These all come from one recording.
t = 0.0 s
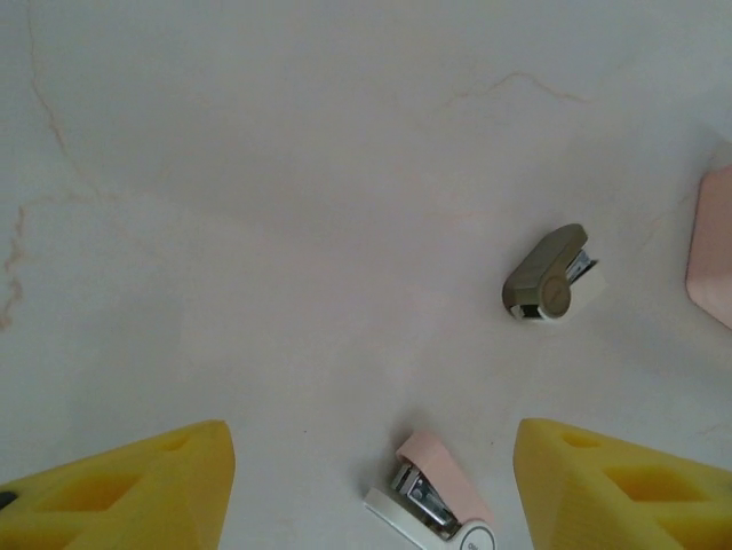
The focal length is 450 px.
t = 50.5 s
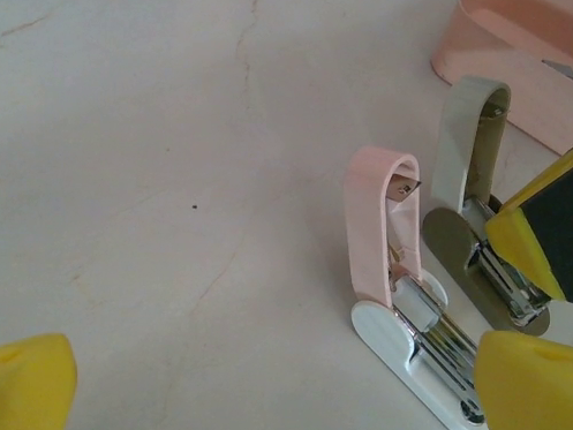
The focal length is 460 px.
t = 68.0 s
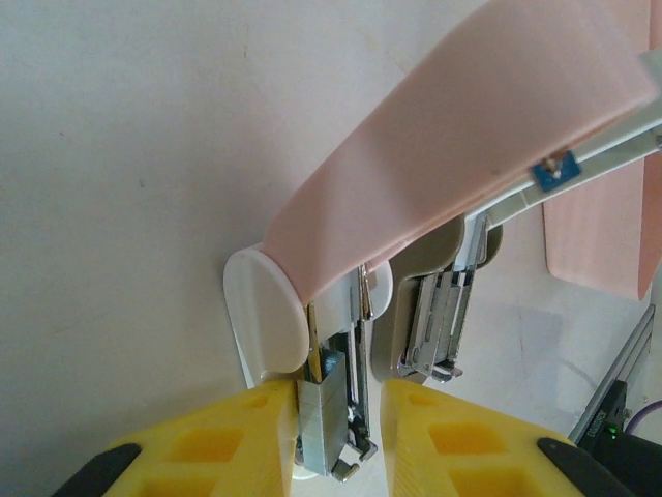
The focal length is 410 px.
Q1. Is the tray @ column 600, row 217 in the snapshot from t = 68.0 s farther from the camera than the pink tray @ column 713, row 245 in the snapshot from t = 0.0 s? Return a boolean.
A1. false

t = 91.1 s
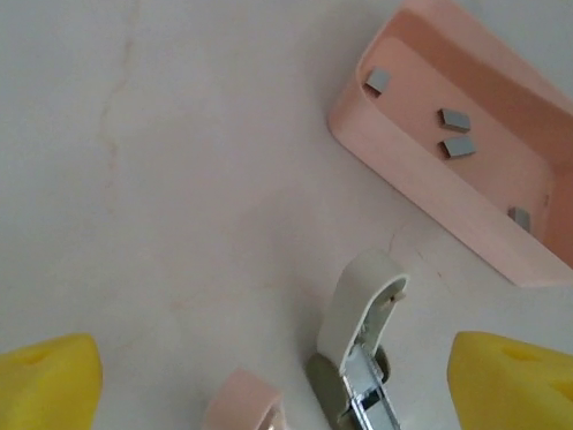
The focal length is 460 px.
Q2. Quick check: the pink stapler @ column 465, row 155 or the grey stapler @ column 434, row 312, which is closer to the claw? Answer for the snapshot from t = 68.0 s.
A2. the grey stapler

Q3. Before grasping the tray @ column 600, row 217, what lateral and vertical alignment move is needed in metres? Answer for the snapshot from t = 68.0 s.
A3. right 0.127 m and up 0.001 m

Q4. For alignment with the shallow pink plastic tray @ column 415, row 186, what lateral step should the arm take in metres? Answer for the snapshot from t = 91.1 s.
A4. right 0.081 m

